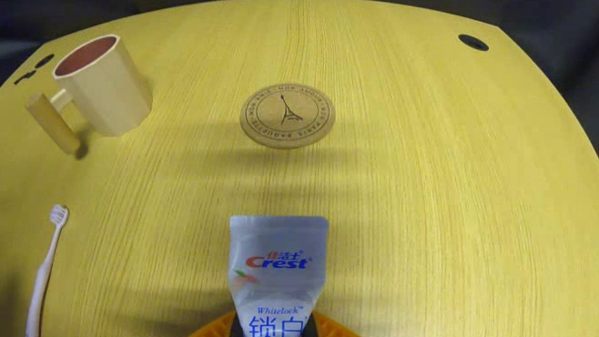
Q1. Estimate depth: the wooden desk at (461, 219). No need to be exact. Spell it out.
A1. Twenty-three centimetres.

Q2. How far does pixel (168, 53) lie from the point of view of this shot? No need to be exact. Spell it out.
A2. Thirty-eight centimetres.

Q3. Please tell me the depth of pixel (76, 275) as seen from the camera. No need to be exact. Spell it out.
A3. Nineteen centimetres.

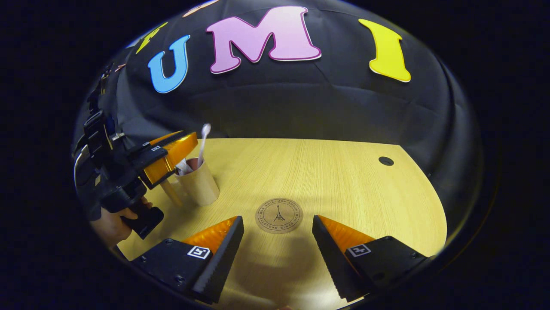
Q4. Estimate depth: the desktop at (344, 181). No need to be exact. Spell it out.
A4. Thirty centimetres.

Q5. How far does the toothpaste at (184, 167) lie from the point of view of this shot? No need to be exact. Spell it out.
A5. Twenty-five centimetres.

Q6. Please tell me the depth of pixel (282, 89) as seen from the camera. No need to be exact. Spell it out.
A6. Thirty-nine centimetres.

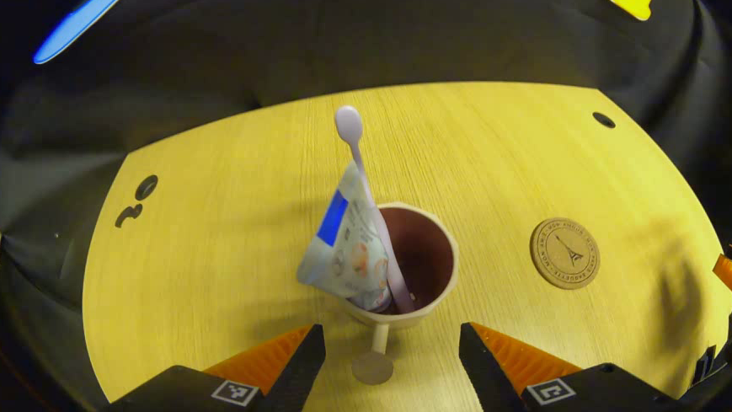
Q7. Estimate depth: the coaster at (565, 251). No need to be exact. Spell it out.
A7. Twenty-two centimetres.

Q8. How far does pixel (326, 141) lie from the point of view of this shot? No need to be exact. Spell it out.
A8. Thirty-five centimetres.

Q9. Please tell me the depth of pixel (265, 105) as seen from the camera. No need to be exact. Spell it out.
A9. Thirty-nine centimetres.

